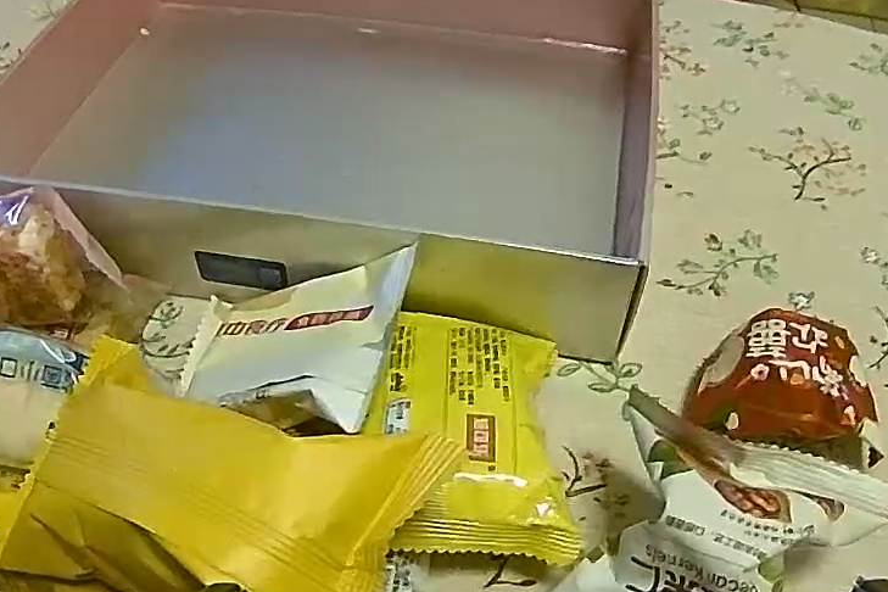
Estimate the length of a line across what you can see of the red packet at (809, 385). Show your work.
Physical span ≈ 5.7 cm
Edges: (703, 362), (874, 399)
Span in the image = √((874 - 703)² + (399 - 362)²) = 175 px
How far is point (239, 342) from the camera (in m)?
0.263
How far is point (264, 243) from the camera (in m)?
0.266
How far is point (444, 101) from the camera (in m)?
0.375
